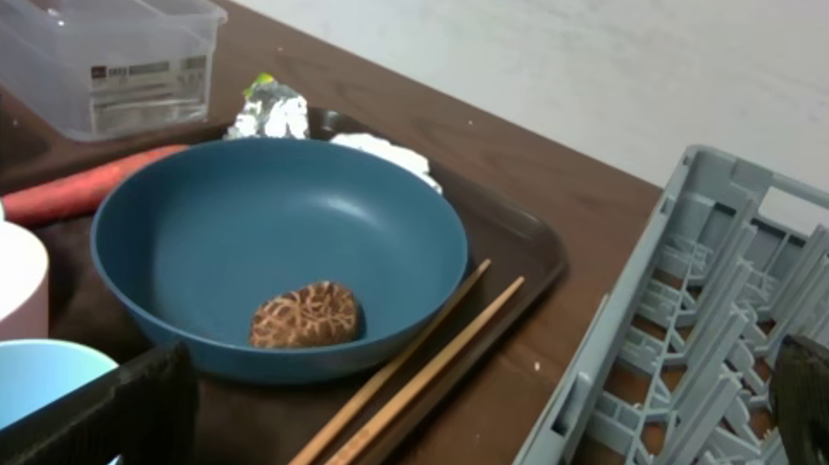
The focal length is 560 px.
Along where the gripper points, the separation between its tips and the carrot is 23.3 cm.
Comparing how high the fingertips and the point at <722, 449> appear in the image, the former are higher.
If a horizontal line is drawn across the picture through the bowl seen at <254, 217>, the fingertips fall below it.
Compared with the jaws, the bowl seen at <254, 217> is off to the left.
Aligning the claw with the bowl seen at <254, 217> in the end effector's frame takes 16.2 cm left and 10.9 cm down.
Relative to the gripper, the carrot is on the left.
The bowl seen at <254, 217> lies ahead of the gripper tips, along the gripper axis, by 26.5 cm.
